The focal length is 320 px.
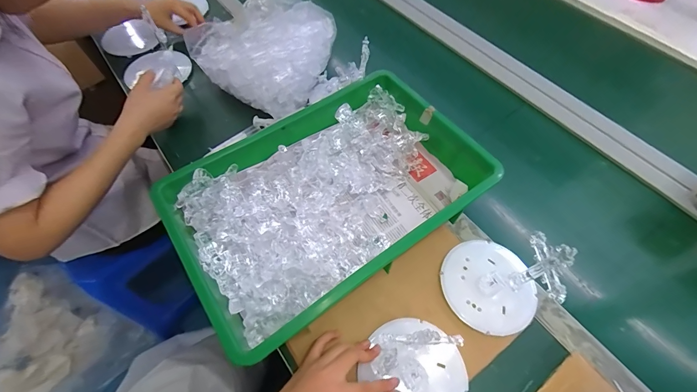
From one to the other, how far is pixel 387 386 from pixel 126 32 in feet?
2.837

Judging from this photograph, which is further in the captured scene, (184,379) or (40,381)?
(40,381)

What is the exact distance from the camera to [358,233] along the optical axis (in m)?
0.471

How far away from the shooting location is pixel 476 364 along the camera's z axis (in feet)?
1.331

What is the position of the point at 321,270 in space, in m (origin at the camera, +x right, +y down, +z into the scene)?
(-0.035, 0.098, 0.427)

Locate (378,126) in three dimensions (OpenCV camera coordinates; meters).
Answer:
(0.050, -0.115, 0.539)

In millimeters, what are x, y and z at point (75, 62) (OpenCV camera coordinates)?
(-647, -317, 766)

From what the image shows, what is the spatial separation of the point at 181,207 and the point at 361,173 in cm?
27.2

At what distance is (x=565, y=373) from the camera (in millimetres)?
408

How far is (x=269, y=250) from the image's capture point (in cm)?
42.6

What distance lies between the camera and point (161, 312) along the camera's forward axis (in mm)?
1017

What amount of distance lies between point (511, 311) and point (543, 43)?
1.092m

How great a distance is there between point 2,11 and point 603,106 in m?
1.437

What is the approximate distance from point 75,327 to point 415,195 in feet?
3.892

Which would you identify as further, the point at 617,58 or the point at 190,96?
the point at 617,58

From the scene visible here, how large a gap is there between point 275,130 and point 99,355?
1.086 meters

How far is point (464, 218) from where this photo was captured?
51.7 cm

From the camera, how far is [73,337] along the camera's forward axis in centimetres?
103.4

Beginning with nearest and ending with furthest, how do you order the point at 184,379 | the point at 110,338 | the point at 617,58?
the point at 184,379 → the point at 617,58 → the point at 110,338

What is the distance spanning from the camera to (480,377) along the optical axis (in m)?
0.399

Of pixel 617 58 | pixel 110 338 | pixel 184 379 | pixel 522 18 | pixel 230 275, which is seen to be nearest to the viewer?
pixel 230 275

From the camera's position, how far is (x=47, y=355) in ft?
3.290

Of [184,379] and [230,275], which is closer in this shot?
[230,275]
